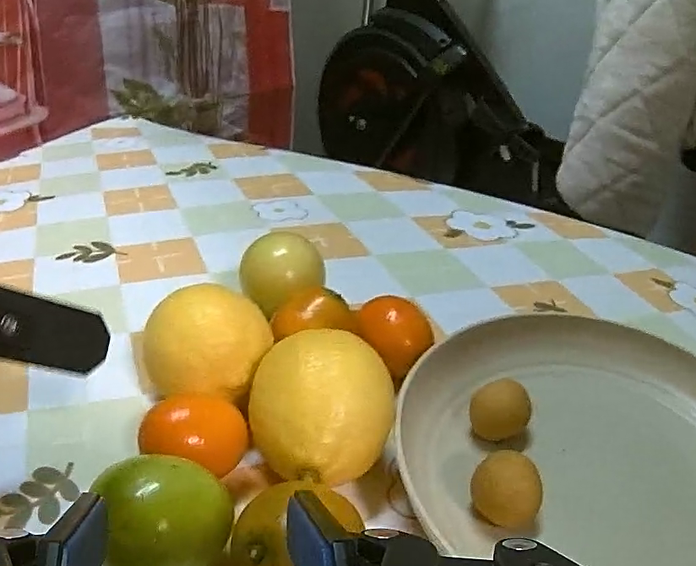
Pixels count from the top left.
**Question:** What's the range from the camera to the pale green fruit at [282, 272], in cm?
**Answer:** 32.7 centimeters

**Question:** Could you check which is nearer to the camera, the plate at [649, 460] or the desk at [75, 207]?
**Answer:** the plate

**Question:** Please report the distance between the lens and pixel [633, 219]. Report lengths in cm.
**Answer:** 84.6 centimeters

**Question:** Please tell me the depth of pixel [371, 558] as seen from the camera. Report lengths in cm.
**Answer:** 9.8 centimeters

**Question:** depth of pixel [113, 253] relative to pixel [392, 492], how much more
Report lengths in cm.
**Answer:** 16.4 centimeters

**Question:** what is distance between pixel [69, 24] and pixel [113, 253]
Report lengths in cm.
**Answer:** 74.4 centimeters

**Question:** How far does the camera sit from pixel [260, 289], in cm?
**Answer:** 32.9 centimeters

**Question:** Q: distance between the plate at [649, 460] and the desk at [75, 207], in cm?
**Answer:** 44.2 centimeters

